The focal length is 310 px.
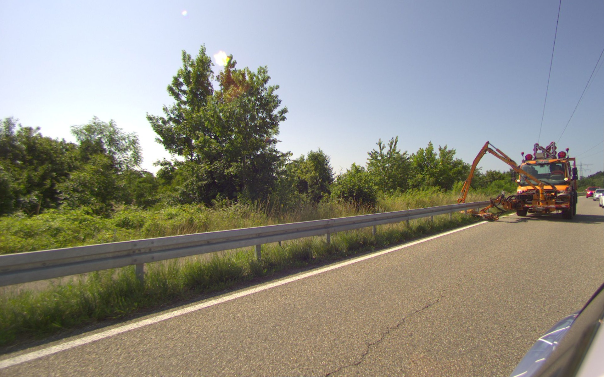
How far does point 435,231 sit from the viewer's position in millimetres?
9894

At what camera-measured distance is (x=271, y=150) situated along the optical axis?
17.8 m

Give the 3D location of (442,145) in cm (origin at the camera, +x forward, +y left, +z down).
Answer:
(3656, -1686, -443)

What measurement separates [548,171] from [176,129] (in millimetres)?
21484

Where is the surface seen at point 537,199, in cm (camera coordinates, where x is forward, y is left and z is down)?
(1463, -1123, 68)

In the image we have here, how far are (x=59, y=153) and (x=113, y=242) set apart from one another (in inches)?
436

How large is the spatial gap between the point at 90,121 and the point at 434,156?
30643 mm

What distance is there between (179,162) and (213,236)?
11.3 metres

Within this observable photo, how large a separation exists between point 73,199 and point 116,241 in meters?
6.40

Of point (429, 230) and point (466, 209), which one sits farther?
point (466, 209)

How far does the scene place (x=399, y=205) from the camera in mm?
17969

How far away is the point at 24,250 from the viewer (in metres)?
5.85

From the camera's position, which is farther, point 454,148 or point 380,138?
point 454,148

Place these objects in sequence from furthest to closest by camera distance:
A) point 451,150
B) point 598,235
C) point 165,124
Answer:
point 451,150 → point 165,124 → point 598,235

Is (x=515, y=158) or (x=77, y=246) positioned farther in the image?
(x=515, y=158)

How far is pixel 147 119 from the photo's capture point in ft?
68.0

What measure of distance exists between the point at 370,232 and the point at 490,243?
2990 mm

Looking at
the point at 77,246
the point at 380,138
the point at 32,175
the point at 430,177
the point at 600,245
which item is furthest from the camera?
the point at 430,177

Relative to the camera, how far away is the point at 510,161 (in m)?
15.1

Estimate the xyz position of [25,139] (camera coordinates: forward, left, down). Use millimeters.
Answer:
(13561, 11816, -1921)

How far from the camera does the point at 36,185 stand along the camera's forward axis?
13.4 metres

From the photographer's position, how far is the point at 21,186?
1131 cm

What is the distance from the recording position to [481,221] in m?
12.7
